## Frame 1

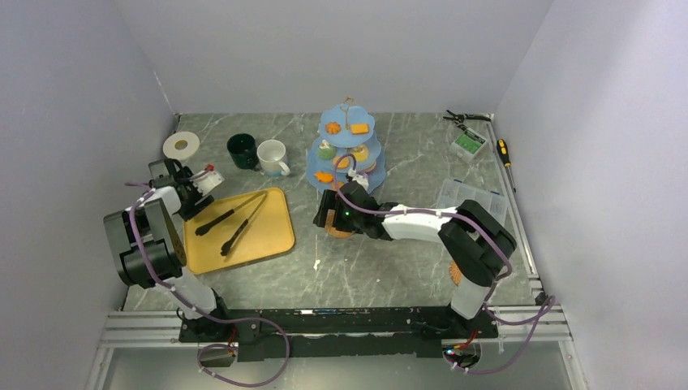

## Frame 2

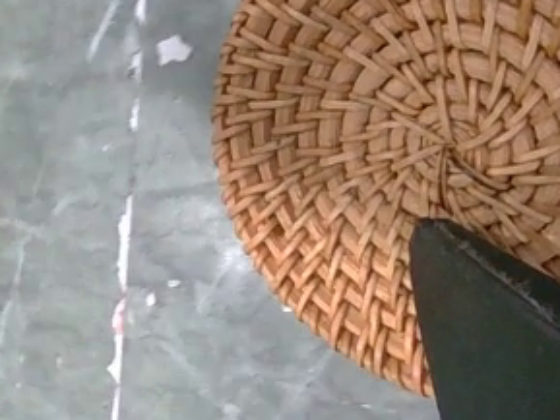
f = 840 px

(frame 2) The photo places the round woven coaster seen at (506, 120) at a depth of 0.147 m.
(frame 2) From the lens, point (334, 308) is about 0.173 m away.
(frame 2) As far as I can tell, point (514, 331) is 0.103 m from the camera.
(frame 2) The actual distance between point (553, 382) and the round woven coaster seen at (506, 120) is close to 0.065 m.
